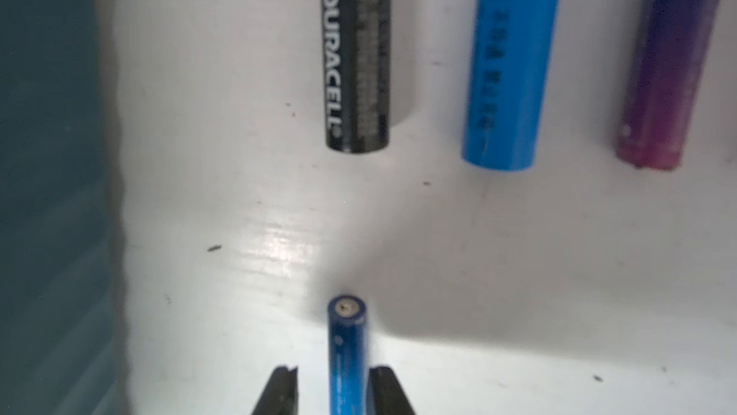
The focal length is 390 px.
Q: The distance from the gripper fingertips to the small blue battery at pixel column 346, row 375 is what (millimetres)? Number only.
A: 7
